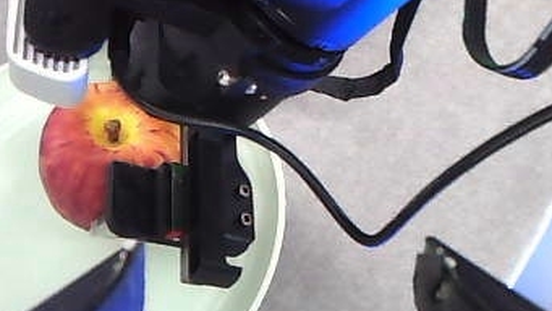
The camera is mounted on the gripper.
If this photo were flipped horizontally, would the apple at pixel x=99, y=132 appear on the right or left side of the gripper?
Right.

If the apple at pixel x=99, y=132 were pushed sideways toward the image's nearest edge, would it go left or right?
Left.

